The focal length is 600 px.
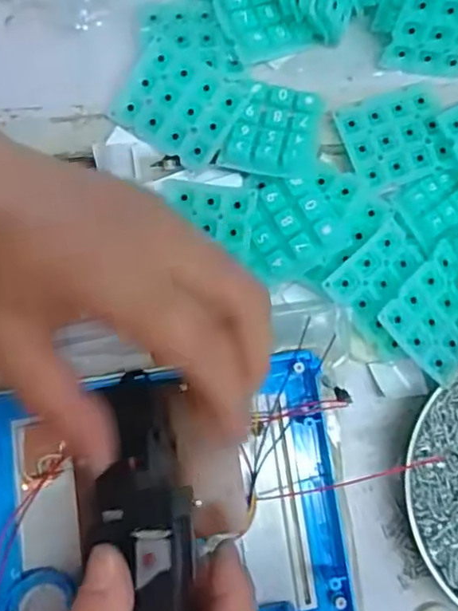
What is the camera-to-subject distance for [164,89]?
306 millimetres

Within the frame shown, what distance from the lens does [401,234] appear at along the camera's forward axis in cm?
30.0

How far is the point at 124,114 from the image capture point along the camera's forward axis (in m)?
0.310

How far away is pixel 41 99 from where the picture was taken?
0.317m

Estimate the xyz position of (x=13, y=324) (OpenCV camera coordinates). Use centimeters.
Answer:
(-7.0, 0.6, 19.7)

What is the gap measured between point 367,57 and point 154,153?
132mm

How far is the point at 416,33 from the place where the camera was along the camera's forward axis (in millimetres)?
307

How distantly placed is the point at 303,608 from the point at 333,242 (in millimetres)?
169

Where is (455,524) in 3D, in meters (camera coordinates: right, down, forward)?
(0.108, 0.103, 0.287)

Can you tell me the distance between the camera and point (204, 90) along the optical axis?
307 millimetres

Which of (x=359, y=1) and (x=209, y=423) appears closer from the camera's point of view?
(x=209, y=423)

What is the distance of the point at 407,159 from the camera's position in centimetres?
31.4

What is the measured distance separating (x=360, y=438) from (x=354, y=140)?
159 millimetres

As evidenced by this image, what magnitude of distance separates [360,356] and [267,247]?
0.246 feet

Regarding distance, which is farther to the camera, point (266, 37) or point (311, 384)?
point (266, 37)

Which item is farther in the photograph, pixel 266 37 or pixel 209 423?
pixel 266 37

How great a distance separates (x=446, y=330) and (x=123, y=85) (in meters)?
0.209

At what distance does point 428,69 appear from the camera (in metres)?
0.325

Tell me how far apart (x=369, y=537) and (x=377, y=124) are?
8.46 inches

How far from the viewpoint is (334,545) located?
0.905 ft

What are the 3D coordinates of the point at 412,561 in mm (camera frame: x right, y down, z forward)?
(93, 128, 306)
